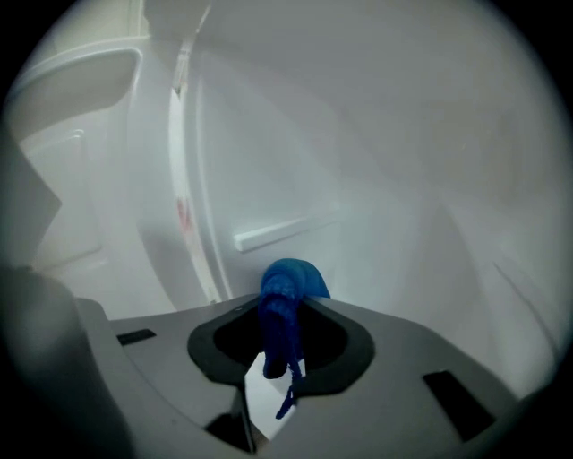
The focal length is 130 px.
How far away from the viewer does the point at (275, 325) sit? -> I'd estimate 0.080 m.
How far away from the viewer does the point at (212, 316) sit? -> I'd estimate 0.063 m.
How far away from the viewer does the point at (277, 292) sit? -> I'd estimate 0.086 m.
